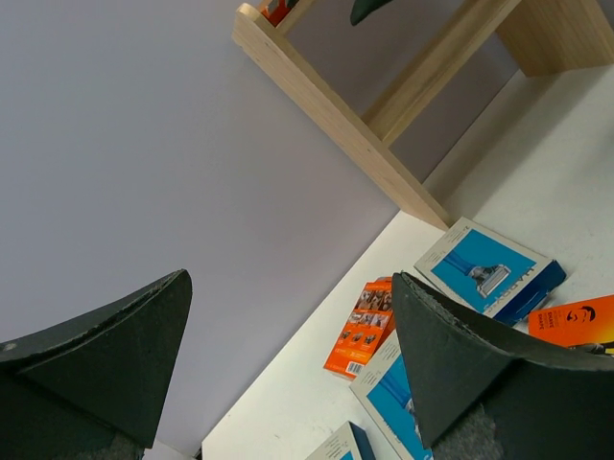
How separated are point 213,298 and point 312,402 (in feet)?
0.911

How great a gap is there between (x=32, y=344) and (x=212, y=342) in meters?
0.743

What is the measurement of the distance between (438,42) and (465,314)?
0.702 m

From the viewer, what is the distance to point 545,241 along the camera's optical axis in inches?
19.45

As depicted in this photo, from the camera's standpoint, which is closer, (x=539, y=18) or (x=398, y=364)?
(x=398, y=364)

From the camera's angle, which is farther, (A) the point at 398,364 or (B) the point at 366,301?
(B) the point at 366,301

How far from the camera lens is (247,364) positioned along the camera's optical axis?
0.813 meters

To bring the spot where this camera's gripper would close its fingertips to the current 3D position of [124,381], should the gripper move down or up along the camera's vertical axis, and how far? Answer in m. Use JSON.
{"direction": "down", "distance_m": 0.020}

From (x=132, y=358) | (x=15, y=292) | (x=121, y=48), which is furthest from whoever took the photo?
(x=15, y=292)

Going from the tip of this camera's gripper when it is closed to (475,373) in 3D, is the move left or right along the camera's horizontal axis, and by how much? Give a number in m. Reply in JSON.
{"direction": "right", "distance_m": 0.040}

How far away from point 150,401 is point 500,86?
0.944 metres

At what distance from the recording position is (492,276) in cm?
48.0

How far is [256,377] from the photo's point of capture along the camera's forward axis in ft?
2.713

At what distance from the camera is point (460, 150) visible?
79.7 cm

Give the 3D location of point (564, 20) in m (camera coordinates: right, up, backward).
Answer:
(0.431, 0.356, -0.620)

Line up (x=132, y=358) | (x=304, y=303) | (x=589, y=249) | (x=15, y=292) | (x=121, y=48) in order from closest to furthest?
(x=132, y=358)
(x=589, y=249)
(x=121, y=48)
(x=15, y=292)
(x=304, y=303)

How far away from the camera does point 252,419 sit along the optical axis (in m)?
0.737

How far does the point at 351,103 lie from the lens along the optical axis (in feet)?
2.425

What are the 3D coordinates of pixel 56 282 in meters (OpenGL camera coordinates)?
(-0.444, -0.086, -0.665)

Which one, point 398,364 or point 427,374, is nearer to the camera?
point 427,374

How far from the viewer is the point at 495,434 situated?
0.069 meters

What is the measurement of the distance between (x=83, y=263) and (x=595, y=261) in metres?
0.769

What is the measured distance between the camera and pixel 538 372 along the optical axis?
5.6 centimetres

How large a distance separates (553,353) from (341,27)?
0.748 m

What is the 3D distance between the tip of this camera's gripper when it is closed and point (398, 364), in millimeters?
409

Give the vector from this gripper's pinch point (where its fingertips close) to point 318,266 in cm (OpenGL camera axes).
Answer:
(3.5, -5.3, -65.9)

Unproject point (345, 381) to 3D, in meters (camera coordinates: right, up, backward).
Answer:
(0.066, -0.239, -0.608)
